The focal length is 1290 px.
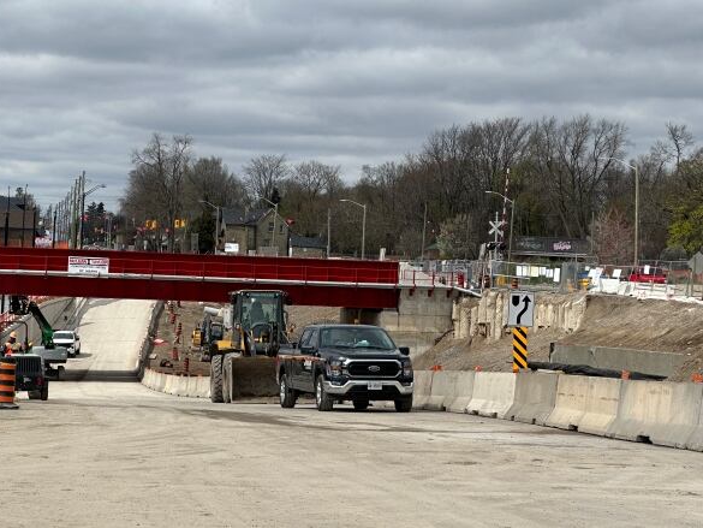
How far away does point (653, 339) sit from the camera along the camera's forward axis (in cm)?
5188

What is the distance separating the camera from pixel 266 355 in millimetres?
38050

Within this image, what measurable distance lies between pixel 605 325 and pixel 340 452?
4363 centimetres

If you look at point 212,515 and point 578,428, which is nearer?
point 212,515

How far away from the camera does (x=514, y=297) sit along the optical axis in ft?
91.4

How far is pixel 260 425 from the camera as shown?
2238 centimetres

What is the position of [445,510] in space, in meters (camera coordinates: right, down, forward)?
(0.84, 2.20, 11.53)

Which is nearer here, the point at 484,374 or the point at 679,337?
the point at 484,374

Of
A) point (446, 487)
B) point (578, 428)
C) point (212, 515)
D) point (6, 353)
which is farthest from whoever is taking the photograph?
point (6, 353)

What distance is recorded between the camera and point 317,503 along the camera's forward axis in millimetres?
11913

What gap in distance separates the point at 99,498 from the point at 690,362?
32.3m

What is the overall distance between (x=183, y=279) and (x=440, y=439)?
53.7m

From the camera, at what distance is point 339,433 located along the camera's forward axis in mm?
20609

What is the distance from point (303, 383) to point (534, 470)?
14605mm

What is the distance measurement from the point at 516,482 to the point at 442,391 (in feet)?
56.4

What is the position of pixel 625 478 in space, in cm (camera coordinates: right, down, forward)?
(310, 242, 1462)

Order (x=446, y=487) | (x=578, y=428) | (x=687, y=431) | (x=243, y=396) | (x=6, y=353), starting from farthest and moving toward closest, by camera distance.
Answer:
1. (x=6, y=353)
2. (x=243, y=396)
3. (x=578, y=428)
4. (x=687, y=431)
5. (x=446, y=487)

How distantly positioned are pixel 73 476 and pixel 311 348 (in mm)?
15227

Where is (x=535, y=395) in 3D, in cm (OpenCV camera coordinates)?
(363, 258, 2549)

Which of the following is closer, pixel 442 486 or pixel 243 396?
pixel 442 486

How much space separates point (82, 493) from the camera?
1232cm

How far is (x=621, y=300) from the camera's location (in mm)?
61692

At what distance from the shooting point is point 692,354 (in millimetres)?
45187
